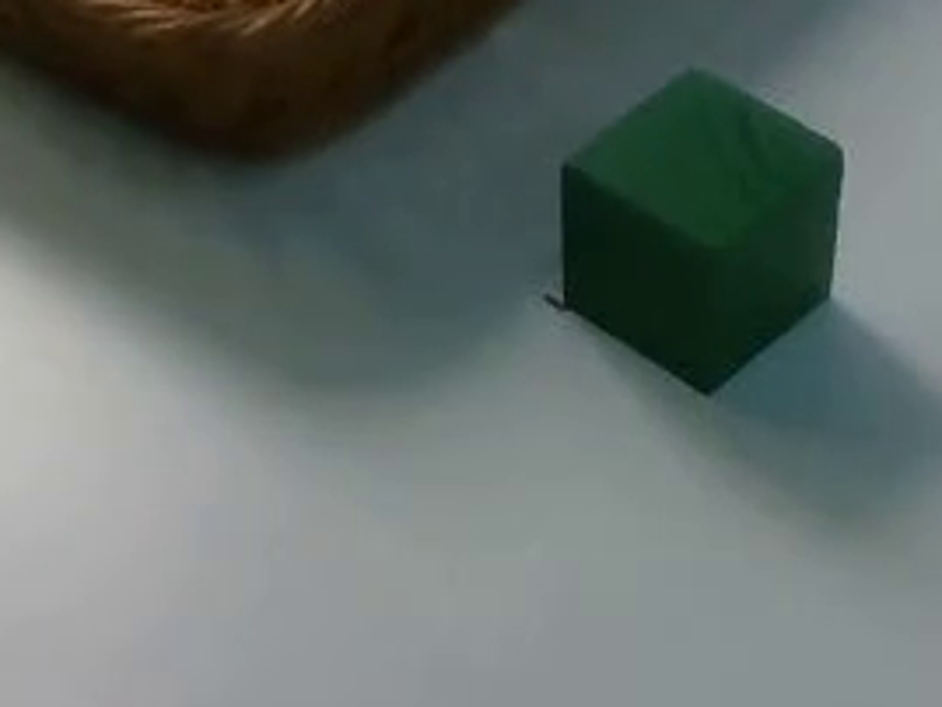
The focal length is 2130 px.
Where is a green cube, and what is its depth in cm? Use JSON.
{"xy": [705, 197], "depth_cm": 50.3}
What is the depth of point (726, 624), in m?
0.484
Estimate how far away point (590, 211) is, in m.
0.518
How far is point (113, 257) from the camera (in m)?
0.571
